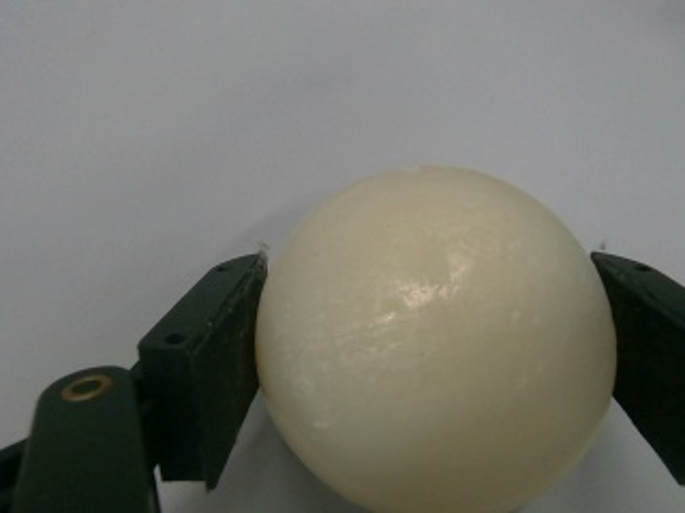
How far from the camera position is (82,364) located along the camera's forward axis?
0.112 metres

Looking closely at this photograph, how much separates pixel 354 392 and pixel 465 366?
0.017 m

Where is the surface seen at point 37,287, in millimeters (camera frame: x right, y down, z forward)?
(-75, 8, 120)

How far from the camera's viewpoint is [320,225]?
0.084 meters

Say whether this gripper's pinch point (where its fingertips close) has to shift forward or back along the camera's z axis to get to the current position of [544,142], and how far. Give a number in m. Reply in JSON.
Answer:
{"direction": "forward", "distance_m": 0.023}

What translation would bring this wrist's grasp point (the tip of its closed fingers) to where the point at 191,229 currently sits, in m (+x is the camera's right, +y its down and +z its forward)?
(-0.058, -0.015, 0.013)

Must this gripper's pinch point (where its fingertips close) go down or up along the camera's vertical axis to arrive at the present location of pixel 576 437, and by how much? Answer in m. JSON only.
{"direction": "down", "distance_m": 0.021}

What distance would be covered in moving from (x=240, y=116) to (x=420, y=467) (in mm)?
111

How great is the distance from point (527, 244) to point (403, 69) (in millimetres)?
93

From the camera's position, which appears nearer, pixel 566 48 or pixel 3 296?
pixel 3 296

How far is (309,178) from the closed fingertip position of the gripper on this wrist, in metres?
0.045

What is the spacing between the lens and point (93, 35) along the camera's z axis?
0.507 feet

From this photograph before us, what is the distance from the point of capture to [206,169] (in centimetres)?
13.3

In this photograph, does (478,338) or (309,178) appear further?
(309,178)

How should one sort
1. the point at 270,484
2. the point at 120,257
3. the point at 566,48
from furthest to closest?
1. the point at 566,48
2. the point at 120,257
3. the point at 270,484

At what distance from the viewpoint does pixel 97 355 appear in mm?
112

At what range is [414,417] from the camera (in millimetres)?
67

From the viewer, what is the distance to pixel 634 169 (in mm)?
132

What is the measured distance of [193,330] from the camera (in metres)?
0.070

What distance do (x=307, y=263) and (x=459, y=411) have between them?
0.034 metres

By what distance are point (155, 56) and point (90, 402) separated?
0.123 m

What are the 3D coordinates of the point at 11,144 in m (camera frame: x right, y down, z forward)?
(-0.092, -0.032, 0.137)

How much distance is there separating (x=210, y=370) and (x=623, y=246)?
0.111m

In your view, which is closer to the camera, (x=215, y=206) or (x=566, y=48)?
(x=215, y=206)

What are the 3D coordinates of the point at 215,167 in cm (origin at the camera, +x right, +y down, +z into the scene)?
(-3.5, -2.5, 13.3)

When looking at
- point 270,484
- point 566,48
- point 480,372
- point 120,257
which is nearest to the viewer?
point 480,372

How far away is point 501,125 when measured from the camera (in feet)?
0.455
